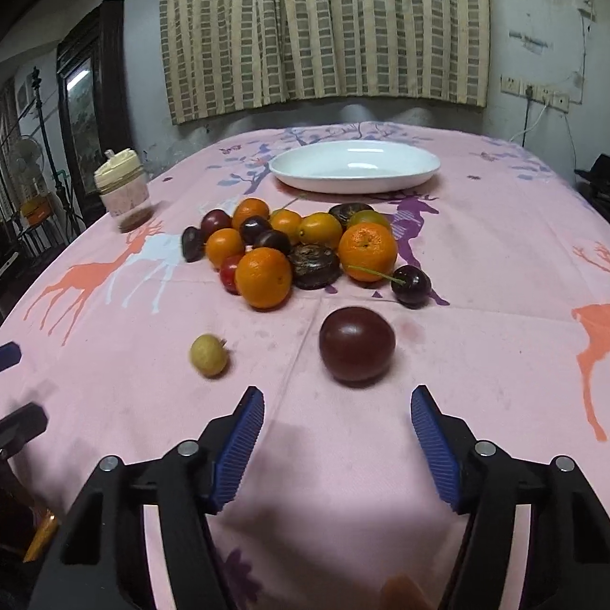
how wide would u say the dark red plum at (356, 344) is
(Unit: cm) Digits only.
4.0
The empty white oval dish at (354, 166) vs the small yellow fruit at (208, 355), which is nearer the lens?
small yellow fruit
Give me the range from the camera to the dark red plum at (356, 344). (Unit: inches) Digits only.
5.7
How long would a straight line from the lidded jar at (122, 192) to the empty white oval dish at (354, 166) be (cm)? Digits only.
37.1
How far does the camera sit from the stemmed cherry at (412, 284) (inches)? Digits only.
7.6
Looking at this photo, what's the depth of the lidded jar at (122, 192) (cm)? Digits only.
31.4
